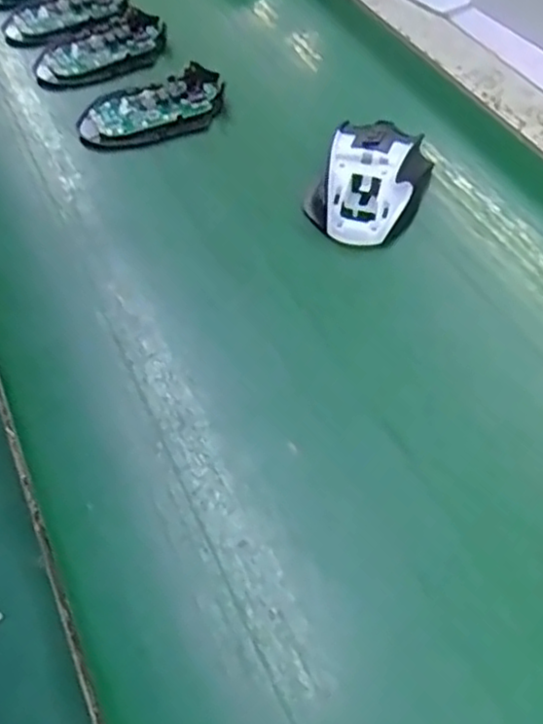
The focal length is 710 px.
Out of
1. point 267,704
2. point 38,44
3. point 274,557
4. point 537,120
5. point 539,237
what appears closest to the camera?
point 267,704

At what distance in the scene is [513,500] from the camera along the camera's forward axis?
0.352m

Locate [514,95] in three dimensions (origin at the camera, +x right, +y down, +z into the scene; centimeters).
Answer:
(19.4, -21.3, 55.1)

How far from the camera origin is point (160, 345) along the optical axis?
1.388 feet

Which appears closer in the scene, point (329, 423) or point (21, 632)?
point (21, 632)

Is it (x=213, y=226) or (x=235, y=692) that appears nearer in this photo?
(x=235, y=692)

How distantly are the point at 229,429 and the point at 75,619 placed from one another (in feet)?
0.384

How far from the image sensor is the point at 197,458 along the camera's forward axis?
37.7 cm

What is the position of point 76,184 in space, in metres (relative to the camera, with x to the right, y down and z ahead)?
(-0.141, -0.129, 0.516)

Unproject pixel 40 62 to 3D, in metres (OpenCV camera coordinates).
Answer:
(-0.199, -0.258, 0.607)

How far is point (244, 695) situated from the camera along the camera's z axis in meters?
0.312

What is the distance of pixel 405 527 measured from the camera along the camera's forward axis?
34.9cm

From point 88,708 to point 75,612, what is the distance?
1.76 inches

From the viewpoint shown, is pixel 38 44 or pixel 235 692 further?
pixel 38 44

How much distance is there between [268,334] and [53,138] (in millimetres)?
272

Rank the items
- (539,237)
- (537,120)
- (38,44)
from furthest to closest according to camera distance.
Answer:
(38,44) > (537,120) > (539,237)

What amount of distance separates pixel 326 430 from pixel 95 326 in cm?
16.2

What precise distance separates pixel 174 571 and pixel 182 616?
2.2cm

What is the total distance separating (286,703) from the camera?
1.016 feet

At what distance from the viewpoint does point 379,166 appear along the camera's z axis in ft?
1.513

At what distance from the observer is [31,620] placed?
336 millimetres

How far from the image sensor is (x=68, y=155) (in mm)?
538

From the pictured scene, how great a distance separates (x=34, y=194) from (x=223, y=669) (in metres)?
0.363
